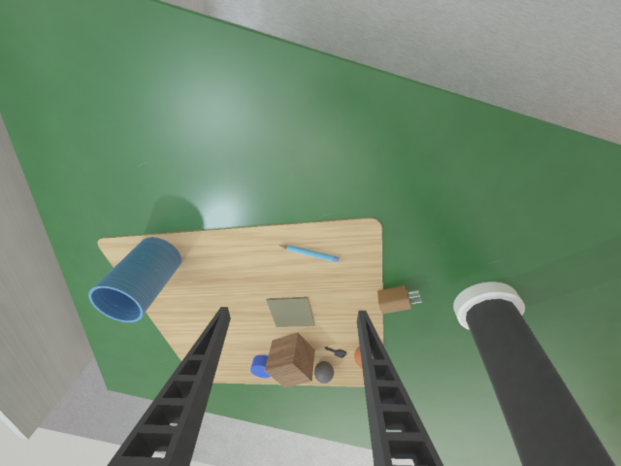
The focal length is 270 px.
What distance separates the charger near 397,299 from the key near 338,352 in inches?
8.0 in.
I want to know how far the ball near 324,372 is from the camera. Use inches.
20.8 in.
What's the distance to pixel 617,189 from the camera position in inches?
12.1 in.
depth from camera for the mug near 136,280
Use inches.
13.9 in.
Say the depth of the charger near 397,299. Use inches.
15.7 in.
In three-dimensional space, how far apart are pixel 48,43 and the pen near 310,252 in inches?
14.5 in.
